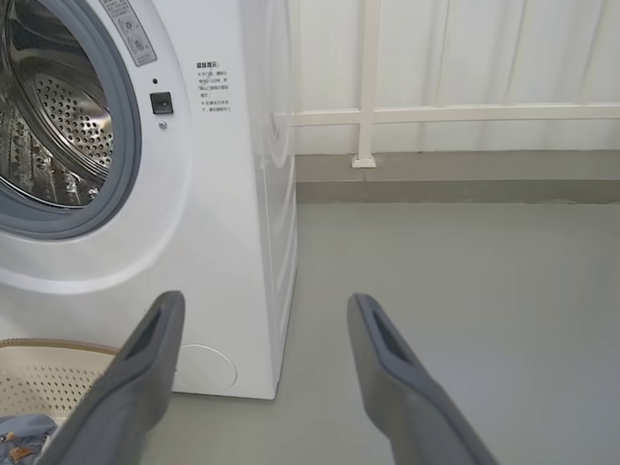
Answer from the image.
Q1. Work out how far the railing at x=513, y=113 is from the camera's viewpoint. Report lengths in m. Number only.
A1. 1.189

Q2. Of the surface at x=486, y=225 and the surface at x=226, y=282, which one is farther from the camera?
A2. surface at x=486, y=225

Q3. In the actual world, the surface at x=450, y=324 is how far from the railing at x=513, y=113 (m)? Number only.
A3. 0.690

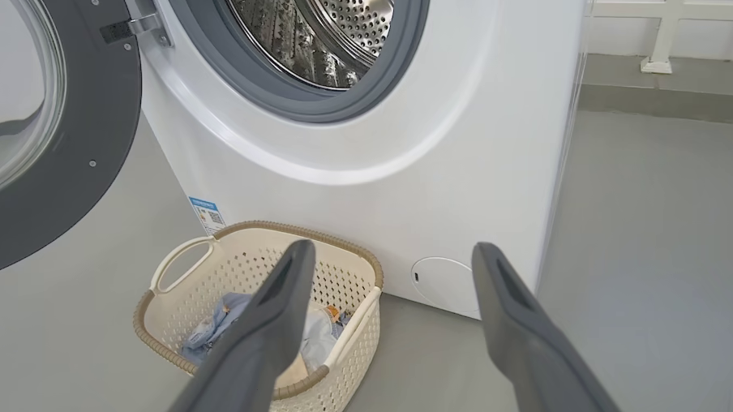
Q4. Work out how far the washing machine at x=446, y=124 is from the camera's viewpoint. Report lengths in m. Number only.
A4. 0.388

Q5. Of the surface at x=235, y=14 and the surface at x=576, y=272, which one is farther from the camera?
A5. surface at x=576, y=272

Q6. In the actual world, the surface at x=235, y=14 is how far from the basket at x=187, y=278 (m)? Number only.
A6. 0.359

